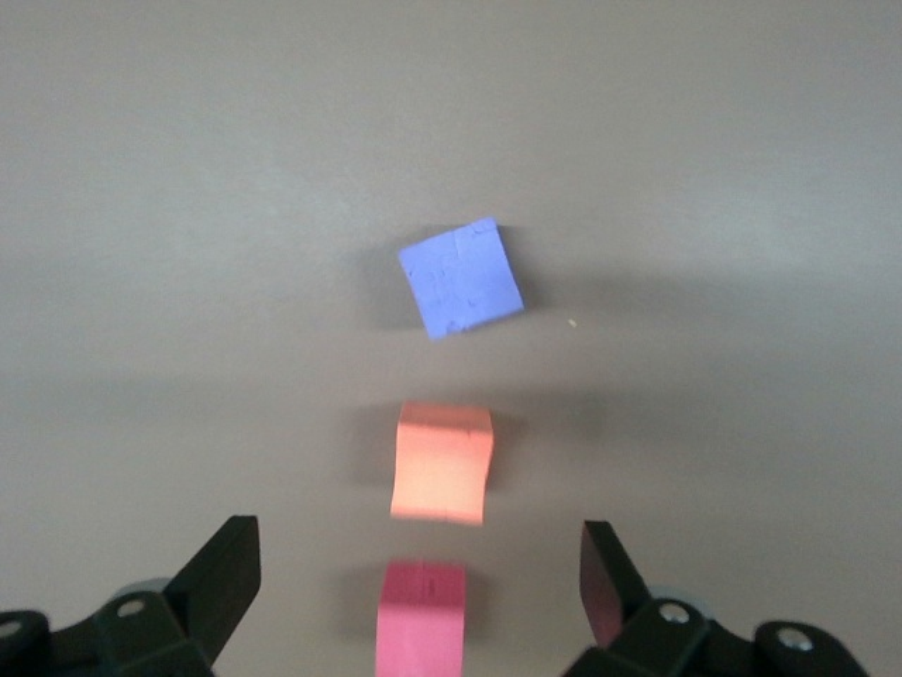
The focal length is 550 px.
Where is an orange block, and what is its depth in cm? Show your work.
Position in the image: (443, 452)
Edges: (437, 519), (448, 405)
Apparent span = √((448 - 437)² + (519 - 405)²) = 115 px
Physical span ≈ 7.9 cm
Depth = focal length · physical span / apparent span = 550 · 7.9 / 115 = 37.8 cm
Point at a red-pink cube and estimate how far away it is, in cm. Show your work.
Position in the image: (424, 593)
Edges: (378, 618), (464, 621)
Apparent span = √((464 - 378)² + (621 - 618)²) = 86 px
Physical span ≈ 5.8 cm
Depth = focal length · physical span / apparent span = 550 · 5.8 / 86 = 37.1 cm
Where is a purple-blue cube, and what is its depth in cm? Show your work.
Position in the image: (458, 268)
Edges: (415, 295), (508, 262)
Apparent span = √((508 - 415)² + (295 - 262)²) = 99 px
Physical span ≈ 6.0 cm
Depth = focal length · physical span / apparent span = 550 · 6.0 / 99 = 33.3 cm
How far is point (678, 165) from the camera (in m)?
0.376
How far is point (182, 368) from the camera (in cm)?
39.9
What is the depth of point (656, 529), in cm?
42.0
